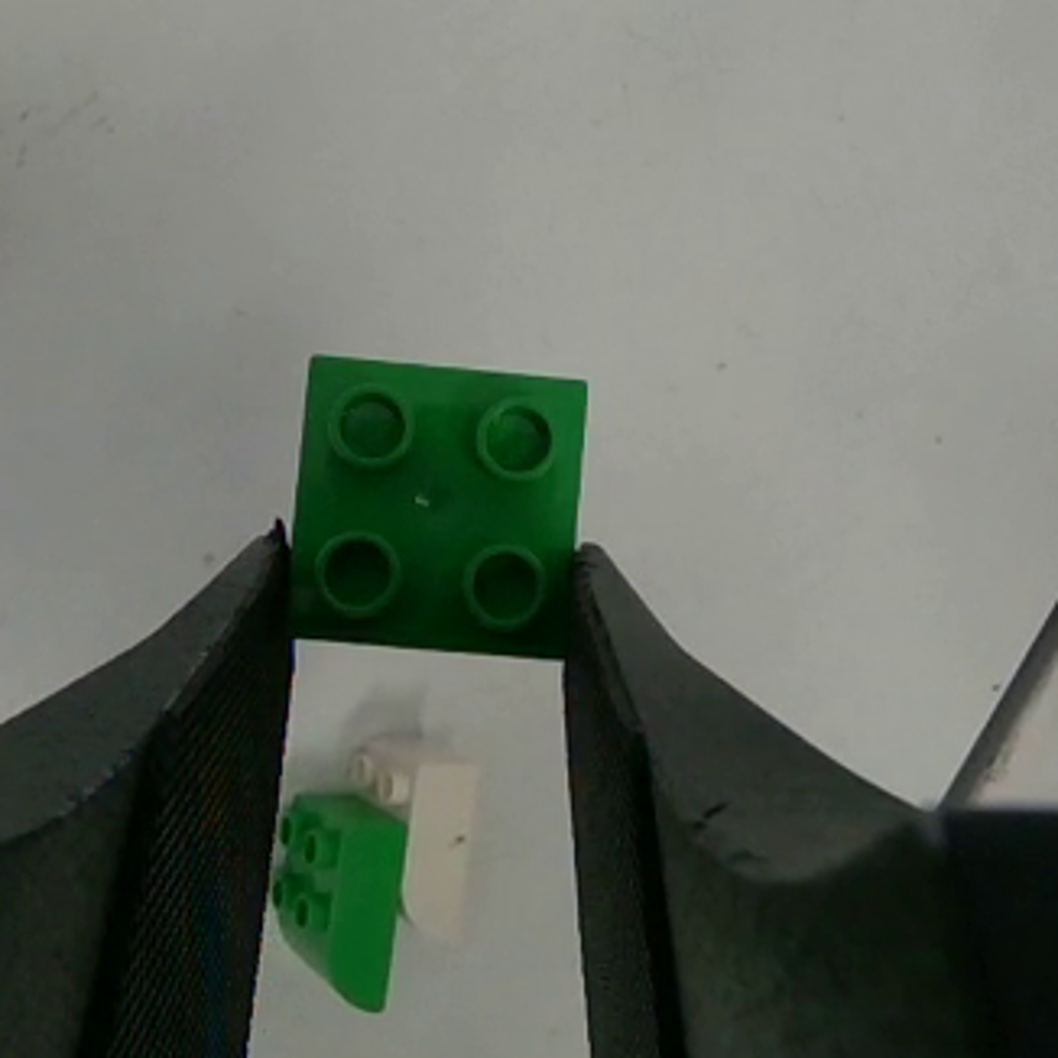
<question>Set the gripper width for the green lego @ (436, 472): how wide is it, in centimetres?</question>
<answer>3.1</answer>
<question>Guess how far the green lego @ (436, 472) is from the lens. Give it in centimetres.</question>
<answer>14.3</answer>
